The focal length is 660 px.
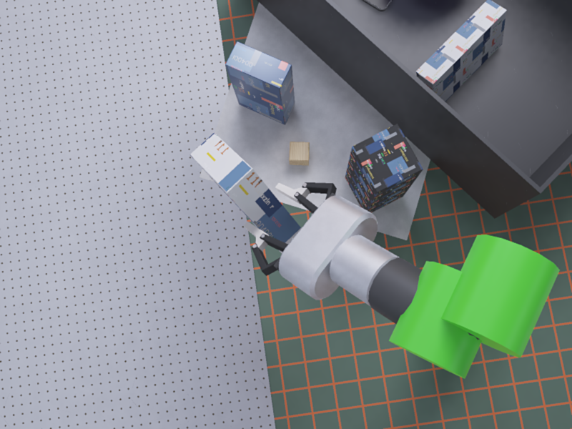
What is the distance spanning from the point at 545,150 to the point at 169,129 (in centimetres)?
126.7

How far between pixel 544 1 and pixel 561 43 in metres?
0.081

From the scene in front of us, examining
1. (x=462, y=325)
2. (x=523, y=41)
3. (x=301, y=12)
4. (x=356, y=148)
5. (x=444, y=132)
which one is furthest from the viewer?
(x=523, y=41)

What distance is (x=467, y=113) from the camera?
1.104 meters

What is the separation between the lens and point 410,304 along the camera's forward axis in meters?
0.605

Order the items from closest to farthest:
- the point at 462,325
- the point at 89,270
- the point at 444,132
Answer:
1. the point at 462,325
2. the point at 444,132
3. the point at 89,270

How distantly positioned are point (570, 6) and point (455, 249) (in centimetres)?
46.9

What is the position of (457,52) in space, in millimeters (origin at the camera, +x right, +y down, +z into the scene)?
(268, -252, 1021)

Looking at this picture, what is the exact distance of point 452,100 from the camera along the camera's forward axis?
43.65 inches

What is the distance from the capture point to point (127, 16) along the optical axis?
2127 mm

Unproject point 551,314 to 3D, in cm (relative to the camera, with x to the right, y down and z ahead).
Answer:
(42.5, 16.1, 105.0)

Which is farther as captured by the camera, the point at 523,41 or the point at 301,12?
the point at 523,41

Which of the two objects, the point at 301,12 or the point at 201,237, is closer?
the point at 301,12

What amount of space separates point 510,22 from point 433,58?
202mm

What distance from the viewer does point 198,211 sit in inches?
79.41

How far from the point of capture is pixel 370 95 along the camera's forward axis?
108.1 cm

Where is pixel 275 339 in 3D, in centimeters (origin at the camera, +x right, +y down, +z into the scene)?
(-1.7, 20.2, 106.1)

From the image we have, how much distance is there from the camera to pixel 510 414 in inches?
40.49

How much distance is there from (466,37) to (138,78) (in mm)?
1316

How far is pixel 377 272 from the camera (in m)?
0.636

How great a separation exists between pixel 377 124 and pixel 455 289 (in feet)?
1.887

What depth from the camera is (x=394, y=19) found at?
1135 millimetres
